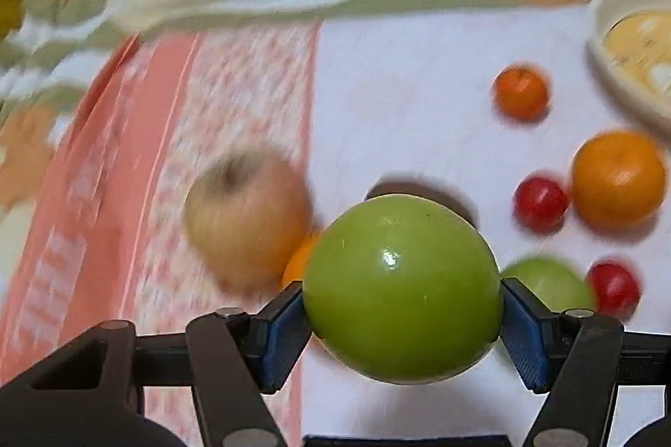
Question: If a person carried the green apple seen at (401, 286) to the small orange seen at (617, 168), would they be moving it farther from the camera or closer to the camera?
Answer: farther

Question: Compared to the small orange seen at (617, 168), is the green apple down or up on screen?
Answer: down

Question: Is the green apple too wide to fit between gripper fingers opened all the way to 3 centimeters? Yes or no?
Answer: yes

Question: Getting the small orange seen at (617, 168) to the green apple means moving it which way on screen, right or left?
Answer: left

